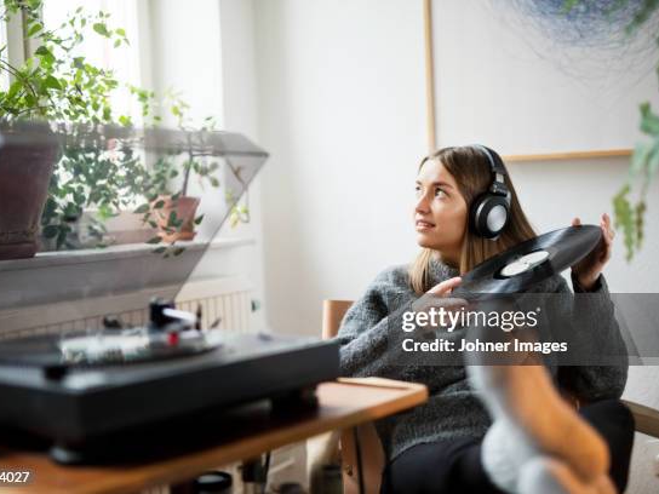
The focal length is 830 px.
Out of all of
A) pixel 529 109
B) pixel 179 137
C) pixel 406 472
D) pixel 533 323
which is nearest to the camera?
pixel 179 137

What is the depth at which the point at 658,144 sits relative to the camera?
757 millimetres

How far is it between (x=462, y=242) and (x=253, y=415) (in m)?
0.87

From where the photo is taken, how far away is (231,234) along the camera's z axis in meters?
2.34

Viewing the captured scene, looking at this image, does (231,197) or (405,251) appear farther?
(405,251)

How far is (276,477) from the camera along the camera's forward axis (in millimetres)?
2336

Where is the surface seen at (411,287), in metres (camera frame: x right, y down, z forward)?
(0.17, 0.08, 1.72)

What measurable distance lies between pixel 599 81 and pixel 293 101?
2.83 feet

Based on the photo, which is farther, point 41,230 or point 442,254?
point 442,254

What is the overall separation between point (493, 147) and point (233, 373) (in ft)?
4.45

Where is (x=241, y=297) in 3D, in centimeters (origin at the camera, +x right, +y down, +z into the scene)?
(-23, 13, 219)

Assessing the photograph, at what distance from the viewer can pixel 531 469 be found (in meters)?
0.96

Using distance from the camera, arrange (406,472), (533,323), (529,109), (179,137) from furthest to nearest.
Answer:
1. (529,109)
2. (533,323)
3. (406,472)
4. (179,137)

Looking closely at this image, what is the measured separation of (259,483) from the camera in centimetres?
120

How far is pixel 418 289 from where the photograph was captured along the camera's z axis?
171cm

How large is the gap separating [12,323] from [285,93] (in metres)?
1.46

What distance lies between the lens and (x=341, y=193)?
233cm

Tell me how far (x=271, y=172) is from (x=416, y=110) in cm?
50

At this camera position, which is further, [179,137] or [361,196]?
[361,196]

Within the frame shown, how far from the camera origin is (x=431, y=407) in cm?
159

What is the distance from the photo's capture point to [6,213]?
3.46 ft

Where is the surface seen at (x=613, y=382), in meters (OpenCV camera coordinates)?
(0.57, 0.27, 1.66)

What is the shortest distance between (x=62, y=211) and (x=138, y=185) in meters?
0.11
